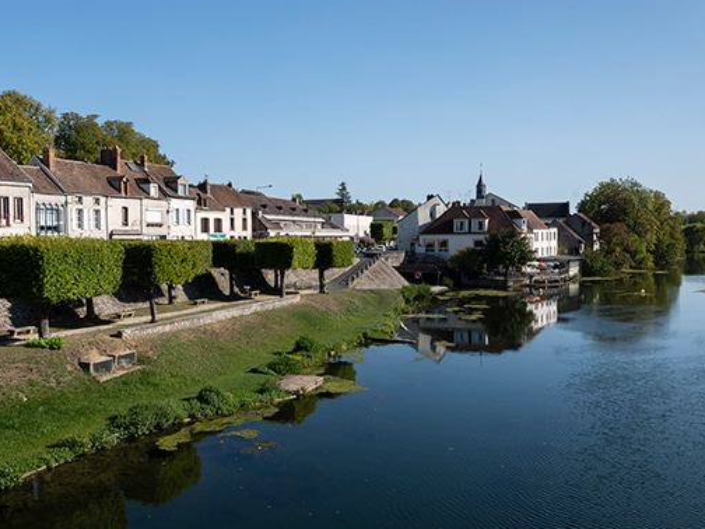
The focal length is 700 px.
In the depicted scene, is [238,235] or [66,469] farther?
[238,235]

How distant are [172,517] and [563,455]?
45.8 ft

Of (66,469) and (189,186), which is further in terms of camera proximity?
(189,186)

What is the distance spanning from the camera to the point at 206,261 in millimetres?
50466

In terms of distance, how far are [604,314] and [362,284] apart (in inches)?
874

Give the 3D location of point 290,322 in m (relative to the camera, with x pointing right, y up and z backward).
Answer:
(-4.37, -4.05, -48.28)

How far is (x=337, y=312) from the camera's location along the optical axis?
55204 millimetres

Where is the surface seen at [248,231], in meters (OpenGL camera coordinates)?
(-11.75, 3.68, -77.62)

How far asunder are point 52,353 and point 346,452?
14.4m

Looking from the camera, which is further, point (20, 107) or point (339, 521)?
point (20, 107)

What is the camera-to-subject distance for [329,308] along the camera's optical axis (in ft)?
181

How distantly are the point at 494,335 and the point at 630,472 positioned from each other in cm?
2892

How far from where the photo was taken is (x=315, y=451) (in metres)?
25.3

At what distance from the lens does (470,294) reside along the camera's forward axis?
7828cm

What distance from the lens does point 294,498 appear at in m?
21.1

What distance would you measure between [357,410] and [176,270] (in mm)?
16289

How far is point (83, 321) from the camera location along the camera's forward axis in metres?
37.5

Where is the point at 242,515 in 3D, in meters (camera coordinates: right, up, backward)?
(-3.18, -7.26, -19.84)

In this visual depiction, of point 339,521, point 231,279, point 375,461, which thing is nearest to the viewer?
point 339,521

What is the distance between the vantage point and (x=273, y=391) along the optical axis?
32.8 metres

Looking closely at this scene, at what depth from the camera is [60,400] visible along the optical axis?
27.3m

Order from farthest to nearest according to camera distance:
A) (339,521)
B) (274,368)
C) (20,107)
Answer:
1. (20,107)
2. (274,368)
3. (339,521)

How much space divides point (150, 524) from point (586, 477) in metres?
14.0
